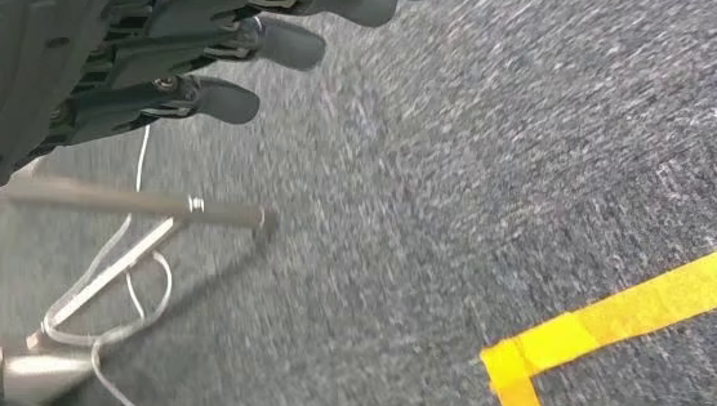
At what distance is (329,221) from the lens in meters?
0.620

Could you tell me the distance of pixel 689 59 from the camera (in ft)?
1.439

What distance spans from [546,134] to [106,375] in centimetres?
71.4

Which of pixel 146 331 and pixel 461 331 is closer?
pixel 461 331

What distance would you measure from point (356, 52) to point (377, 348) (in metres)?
0.323

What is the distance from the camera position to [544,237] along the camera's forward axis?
484 millimetres

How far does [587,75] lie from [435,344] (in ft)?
0.892

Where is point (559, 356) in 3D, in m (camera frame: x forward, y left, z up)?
(0.465, -0.158, -0.121)

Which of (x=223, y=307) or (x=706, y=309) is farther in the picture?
(x=223, y=307)

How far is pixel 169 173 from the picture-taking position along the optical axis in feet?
2.653

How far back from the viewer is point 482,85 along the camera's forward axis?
534 millimetres

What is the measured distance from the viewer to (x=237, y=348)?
26.52 inches

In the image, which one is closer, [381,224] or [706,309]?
[706,309]

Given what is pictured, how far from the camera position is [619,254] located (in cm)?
45.0

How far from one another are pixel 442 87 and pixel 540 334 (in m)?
0.246

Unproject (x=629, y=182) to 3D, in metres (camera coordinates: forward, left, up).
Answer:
(0.452, -0.210, 0.017)

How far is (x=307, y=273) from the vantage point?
628 mm

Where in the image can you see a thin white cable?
(127, 289)
